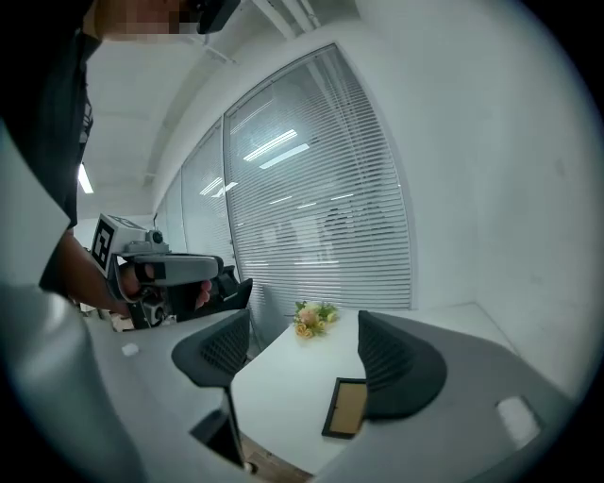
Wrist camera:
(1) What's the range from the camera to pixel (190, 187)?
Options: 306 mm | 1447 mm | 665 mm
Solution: 1447 mm
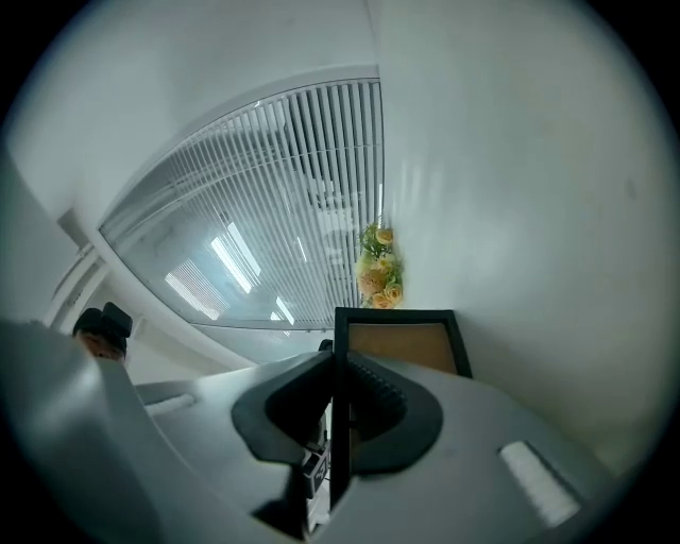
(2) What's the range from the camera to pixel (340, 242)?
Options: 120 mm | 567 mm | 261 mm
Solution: 567 mm
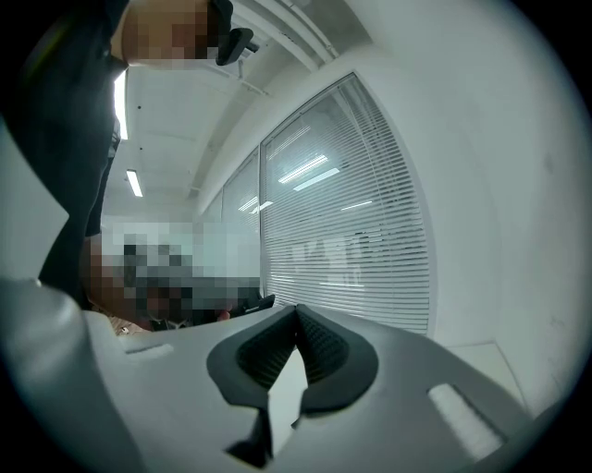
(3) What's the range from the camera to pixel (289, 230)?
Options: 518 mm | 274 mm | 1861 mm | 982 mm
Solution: 982 mm
